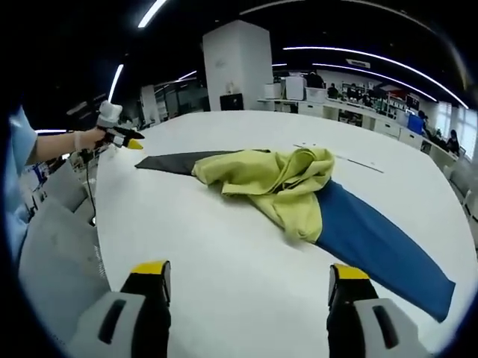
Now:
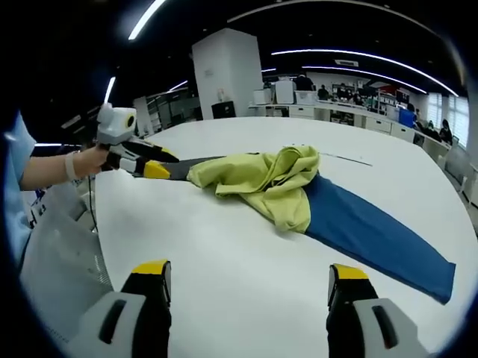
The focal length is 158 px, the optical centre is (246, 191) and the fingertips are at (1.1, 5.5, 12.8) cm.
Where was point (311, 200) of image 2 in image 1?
[323, 207]
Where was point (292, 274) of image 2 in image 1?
[300, 286]
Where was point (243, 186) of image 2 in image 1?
[252, 187]
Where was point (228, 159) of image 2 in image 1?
[238, 157]
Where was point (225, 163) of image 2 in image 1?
[234, 161]
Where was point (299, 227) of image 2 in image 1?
[310, 236]
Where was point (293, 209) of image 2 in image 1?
[305, 217]
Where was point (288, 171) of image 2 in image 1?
[301, 174]
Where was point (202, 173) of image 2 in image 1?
[208, 169]
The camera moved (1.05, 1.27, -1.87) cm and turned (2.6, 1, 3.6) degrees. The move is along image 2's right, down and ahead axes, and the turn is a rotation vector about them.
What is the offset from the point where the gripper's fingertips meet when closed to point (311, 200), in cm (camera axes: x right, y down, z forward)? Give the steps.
Match in image 1: (323, 207)
Lens distortion: too large to triangulate
Depth ~ 24.8 cm
Right of the camera ~ 10.9 cm
Down from the camera ~ 1.5 cm
Offset = (right, down, depth) - fingertips = (10.9, 1.5, 24.8) - (1.1, 5.5, 12.8) = (9.8, -4.0, 12.0) cm
Would closing now pinch that exact spot? no
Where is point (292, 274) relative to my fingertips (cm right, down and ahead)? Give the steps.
Match in image 1: (300, 286)
Lens distortion: too large to triangulate
Depth ~ 16.0 cm
Right of the camera ~ 5.3 cm
Down from the camera ~ 9.6 cm
Offset = (right, down, depth) - fingertips = (5.3, 9.6, 16.0) - (1.1, 5.5, 12.8) = (4.2, 4.1, 3.2) cm
Would closing now pinch that exact spot? no
